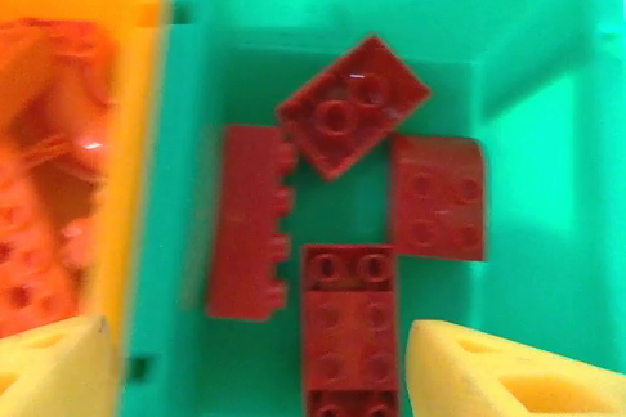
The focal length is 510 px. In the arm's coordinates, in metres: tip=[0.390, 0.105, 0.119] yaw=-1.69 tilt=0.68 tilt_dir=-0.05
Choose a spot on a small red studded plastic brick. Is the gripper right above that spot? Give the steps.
Small red studded plastic brick: pixel (339, 416)
Where the gripper would land: (274, 317)
Error right in the image ≈ 0.021 m
Error up in the image ≈ -0.031 m
Image right, in the arm's axes = (cos(yaw), sin(yaw)) = (cos(-1.69), sin(-1.69)) = (-0.119, -0.993)
Image up, in the arm's axes = (-sin(yaw), cos(yaw)) = (0.993, -0.119)
Move = error right · image right + error up · image up = 0.021 · (-0.119, -0.993) + (-0.031) · (0.993, -0.119) = (-0.033, -0.017) m
Goal = tip + move = (0.390, 0.105) + (-0.033, -0.017) = (0.357, 0.088) m
Length of the move = √((-0.033)² + (-0.017)²) = 0.037 m
Lined up (within 0.02 m)? 0.037 ≥ 0.02, so no
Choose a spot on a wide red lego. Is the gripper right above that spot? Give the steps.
Wide red lego: pixel (439, 171)
Where the gripper would land: (274, 317)
Error right in the image ≈ 0.060 m
Error up in the image ≈ 0.049 m
Image right, in the arm's axes = (cos(yaw), sin(yaw)) = (cos(-1.69), sin(-1.69)) = (-0.119, -0.993)
Image up, in the arm's axes = (-sin(yaw), cos(yaw)) = (0.993, -0.119)
Move = error right · image right + error up · image up = 0.060 · (-0.119, -0.993) + 0.049 · (0.993, -0.119) = (0.042, -0.065) m
Goal = tip + move = (0.390, 0.105) + (0.042, -0.065) = (0.432, 0.040) m
Length of the move = √(0.042² + (-0.065)²) = 0.077 m
Lined up (within 0.02 m)? 0.077 ≥ 0.02, so no
